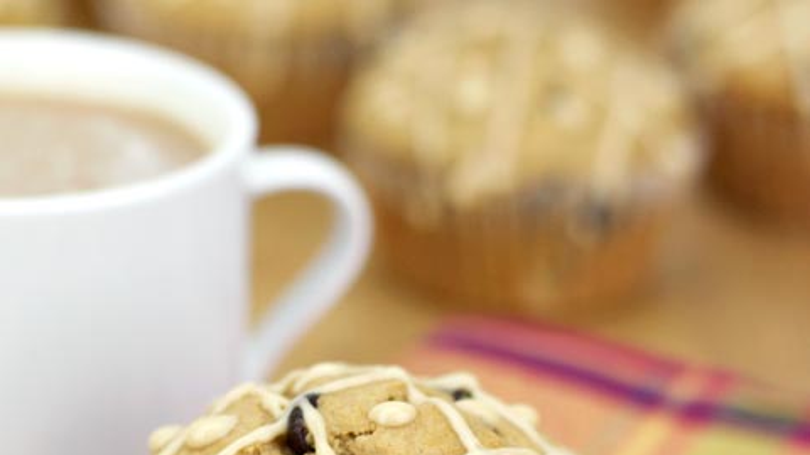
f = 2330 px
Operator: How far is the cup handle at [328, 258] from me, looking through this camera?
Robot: The depth is 45.4 cm.
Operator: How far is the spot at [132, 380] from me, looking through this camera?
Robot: The depth is 39.5 cm.
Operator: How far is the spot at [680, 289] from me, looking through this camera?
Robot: The depth is 55.4 cm.
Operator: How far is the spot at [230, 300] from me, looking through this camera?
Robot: The depth is 41.4 cm.
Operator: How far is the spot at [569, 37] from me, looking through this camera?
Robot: The depth is 52.7 cm.
